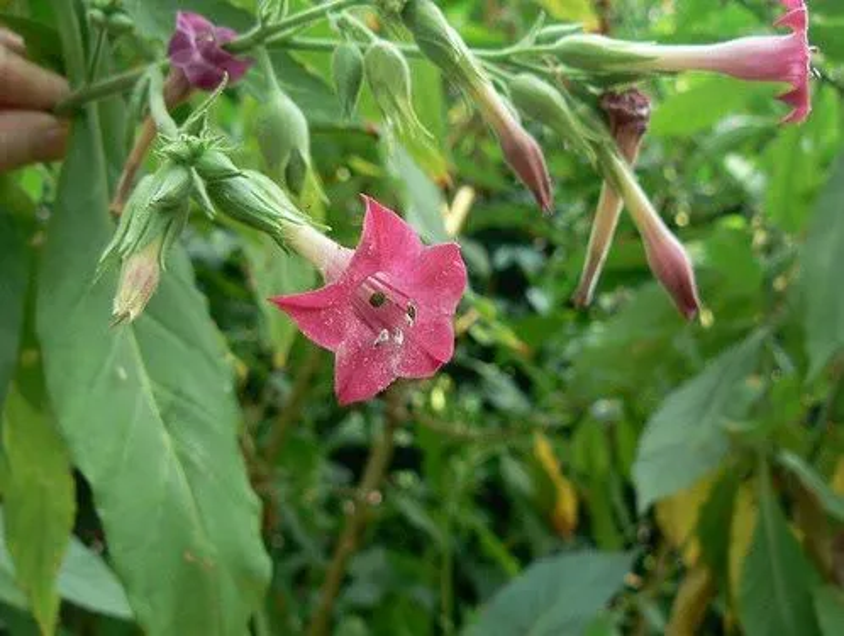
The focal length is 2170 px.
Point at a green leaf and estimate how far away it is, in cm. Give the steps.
Pixel: (694, 424)
Opposite edges: (639, 507), (760, 333)
Apparent size = √((760 − 639)² + (507 − 333)²) = 212 px
Physical size ≈ 6.9 cm
Distance from the camera = focal length × physical size / apparent size = 2170 × 6.9 / 212 = 70.6 cm
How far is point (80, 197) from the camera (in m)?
0.475
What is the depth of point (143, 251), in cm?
39.6
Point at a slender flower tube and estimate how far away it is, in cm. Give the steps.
Pixel: (610, 200)
Opposite edges: (583, 306), (634, 89)
Apparent size = √((634 − 583)² + (306 − 89)²) = 223 px
Physical size ≈ 4.6 cm
Distance from the camera = focal length × physical size / apparent size = 2170 × 4.6 / 223 = 44.8 cm
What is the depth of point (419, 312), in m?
0.391
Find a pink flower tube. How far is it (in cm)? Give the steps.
Pixel: (378, 302)
Opposite edges: (365, 197), (395, 379)
Apparent size = √((395 − 365)² + (379 − 197)²) = 184 px
Physical size ≈ 3.3 cm
Distance from the camera = focal length × physical size / apparent size = 2170 × 3.3 / 184 = 38.9 cm
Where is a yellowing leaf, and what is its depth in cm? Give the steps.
Pixel: (741, 533)
Opposite edges: (734, 601), (748, 485)
Apparent size = √((748 − 734)² + (601 − 485)²) = 117 px
Physical size ≈ 4.0 cm
Distance from the camera = focal length × physical size / apparent size = 2170 × 4.0 / 117 = 74.2 cm
